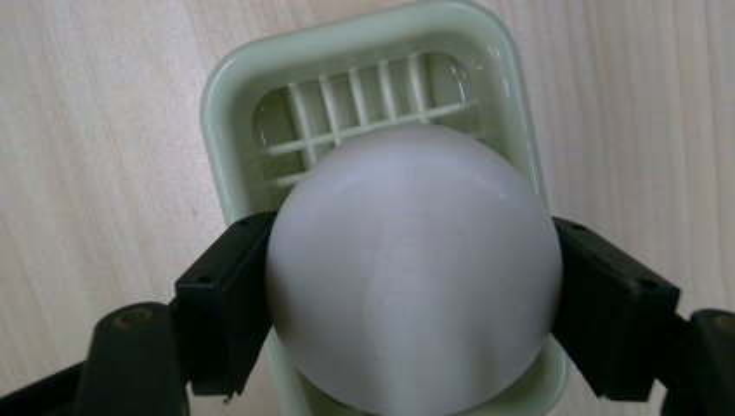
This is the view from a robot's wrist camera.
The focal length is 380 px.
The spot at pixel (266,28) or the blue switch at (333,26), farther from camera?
The camera can't see the blue switch from here.
Locate the white ball and estimate the distance from the camera (mm).
(411,271), 70 mm
Give a pixel on the tray, and its distance along the optical axis in mm.
(234,96), 96 mm
closer one? the spot at pixel (555,103) / the spot at pixel (366,349)
The spot at pixel (366,349) is in front.
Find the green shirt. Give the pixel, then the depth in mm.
This image doesn't seem to have a green shirt in it.
